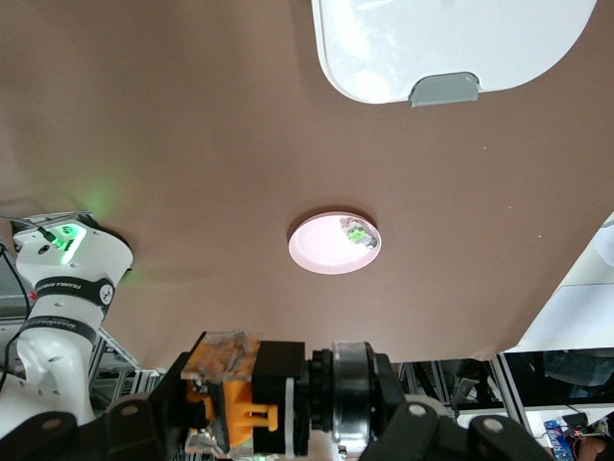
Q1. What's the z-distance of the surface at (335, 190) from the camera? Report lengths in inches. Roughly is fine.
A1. 27 in

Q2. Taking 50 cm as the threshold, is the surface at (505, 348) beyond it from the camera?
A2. yes

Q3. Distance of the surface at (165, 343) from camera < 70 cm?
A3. no

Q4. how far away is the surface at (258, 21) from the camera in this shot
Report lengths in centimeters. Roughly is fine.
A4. 47 cm

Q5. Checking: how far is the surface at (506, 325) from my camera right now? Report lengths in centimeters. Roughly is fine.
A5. 106 cm

